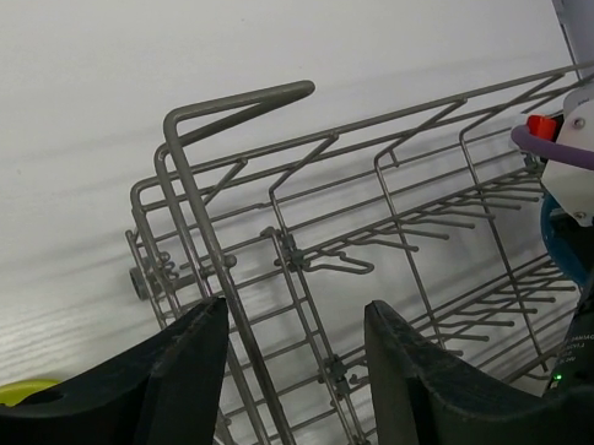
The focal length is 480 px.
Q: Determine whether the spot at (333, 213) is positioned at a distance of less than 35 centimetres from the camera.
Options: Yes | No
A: No
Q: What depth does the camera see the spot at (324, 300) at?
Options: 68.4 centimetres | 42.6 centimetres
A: 42.6 centimetres
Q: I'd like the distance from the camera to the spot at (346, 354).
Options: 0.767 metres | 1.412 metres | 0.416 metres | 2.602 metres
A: 0.416 metres
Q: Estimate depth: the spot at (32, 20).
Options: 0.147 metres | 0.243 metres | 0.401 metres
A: 0.401 metres
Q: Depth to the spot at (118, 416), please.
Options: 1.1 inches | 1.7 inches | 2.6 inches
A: 2.6 inches
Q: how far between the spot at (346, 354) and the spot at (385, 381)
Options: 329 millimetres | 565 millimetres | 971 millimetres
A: 329 millimetres
